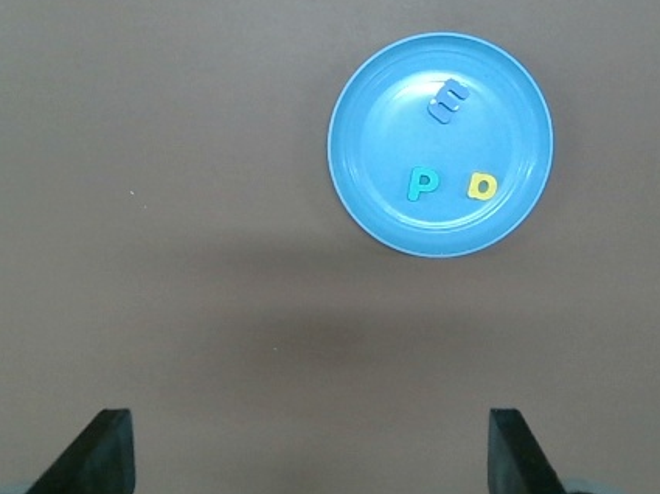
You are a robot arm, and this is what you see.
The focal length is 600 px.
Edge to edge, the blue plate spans 0.20 m.
